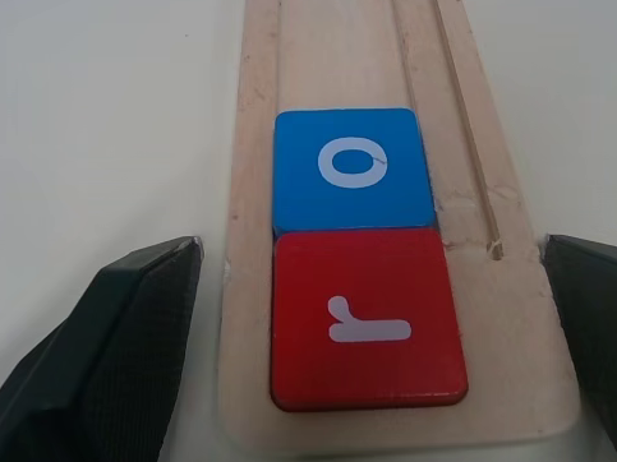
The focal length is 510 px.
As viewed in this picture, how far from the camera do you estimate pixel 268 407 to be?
79 mm

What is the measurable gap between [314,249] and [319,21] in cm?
7.1

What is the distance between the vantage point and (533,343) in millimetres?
82

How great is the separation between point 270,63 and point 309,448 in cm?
8.6

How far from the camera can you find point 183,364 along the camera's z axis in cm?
9.2

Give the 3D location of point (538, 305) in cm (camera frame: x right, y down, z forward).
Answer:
(4.0, 1.3, 8.6)

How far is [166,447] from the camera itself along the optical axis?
0.092 m

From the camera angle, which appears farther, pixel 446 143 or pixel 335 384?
pixel 446 143

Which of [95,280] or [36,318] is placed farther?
[36,318]

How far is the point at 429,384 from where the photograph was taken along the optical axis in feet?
0.247

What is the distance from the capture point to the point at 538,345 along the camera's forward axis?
0.270 feet

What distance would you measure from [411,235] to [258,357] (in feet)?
0.108

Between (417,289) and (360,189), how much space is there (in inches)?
0.86

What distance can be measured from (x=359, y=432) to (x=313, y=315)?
0.061 ft

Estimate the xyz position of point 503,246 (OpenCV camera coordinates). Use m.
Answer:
(0.036, 0.003, 0.092)

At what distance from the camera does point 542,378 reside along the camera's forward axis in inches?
3.13

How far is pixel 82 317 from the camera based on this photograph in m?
0.068

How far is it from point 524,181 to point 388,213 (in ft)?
0.138

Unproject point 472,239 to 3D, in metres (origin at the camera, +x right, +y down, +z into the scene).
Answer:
(0.031, 0.002, 0.093)

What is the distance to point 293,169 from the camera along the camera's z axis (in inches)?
3.79
